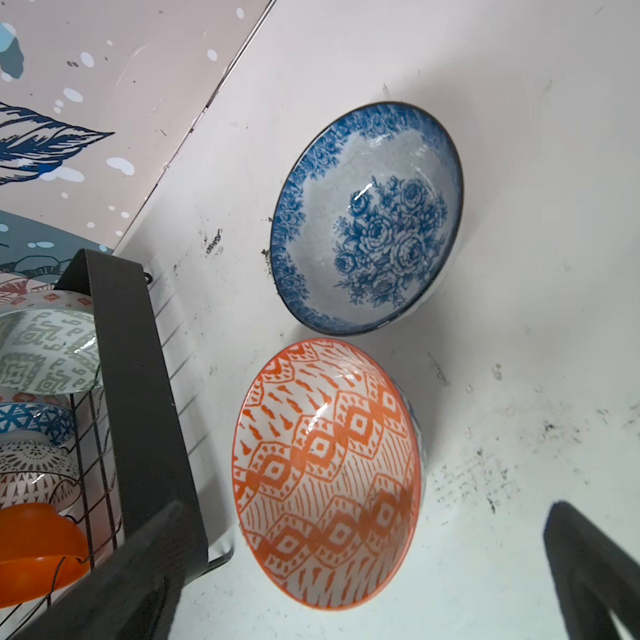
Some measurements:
Operator: Given the grey-green patterned bowl @ (x=31, y=350) and the orange-white patterned bowl @ (x=326, y=447), which one is farther from the end-effector's fingertips?
Robot: grey-green patterned bowl
Operator: To end up at the grey-green patterned bowl @ (x=31, y=350), should the floral bowl @ (x=366, y=221) be nudged left or right?
Robot: left
Operator: depth relative to the camera, the floral bowl @ (x=366, y=221) vs the grey-green patterned bowl @ (x=31, y=350): farther or closer?
Robot: closer
Operator: Which vertical direction in the image leads the gripper toward the floral bowl @ (x=366, y=221)?
Robot: up
